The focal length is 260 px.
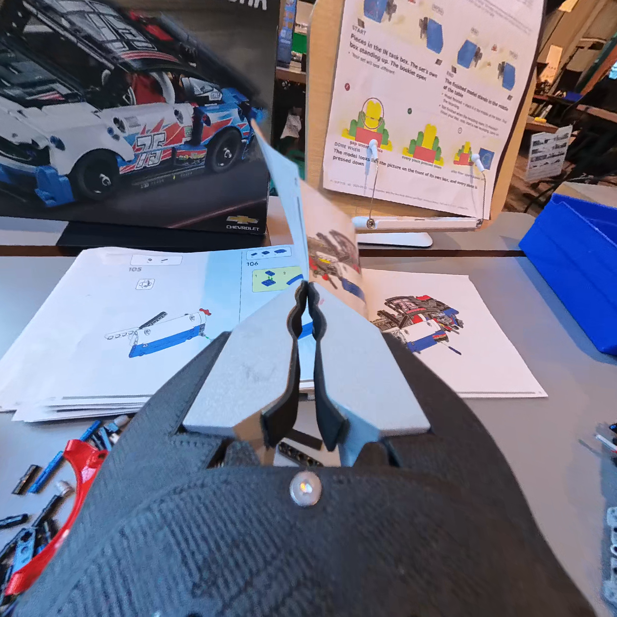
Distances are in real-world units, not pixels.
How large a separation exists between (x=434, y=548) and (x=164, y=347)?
9.53 inches

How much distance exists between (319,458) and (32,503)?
18.8cm

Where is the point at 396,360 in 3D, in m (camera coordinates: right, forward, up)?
(0.028, 0.084, -0.017)

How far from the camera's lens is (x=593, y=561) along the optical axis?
195 millimetres

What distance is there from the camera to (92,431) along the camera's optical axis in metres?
0.188

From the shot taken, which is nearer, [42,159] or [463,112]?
[42,159]

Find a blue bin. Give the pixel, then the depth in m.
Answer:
(574, 273), 0.405 m

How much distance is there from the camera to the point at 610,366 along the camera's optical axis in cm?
34.1

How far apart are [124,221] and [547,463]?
0.545m

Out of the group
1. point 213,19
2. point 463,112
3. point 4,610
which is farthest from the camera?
point 463,112

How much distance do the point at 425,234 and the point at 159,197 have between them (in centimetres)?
43.8

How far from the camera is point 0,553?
5.61 inches

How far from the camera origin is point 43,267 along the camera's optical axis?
0.922 ft

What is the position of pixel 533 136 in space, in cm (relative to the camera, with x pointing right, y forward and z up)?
(214.3, 246.1, 163.3)

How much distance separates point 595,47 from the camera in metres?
4.247

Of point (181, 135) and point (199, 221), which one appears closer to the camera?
point (181, 135)

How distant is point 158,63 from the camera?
0.796 feet

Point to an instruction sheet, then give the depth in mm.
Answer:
(417, 100), 308 mm

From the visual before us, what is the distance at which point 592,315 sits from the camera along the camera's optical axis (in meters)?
0.370

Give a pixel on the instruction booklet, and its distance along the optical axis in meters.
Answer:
(140, 320), 0.249 meters
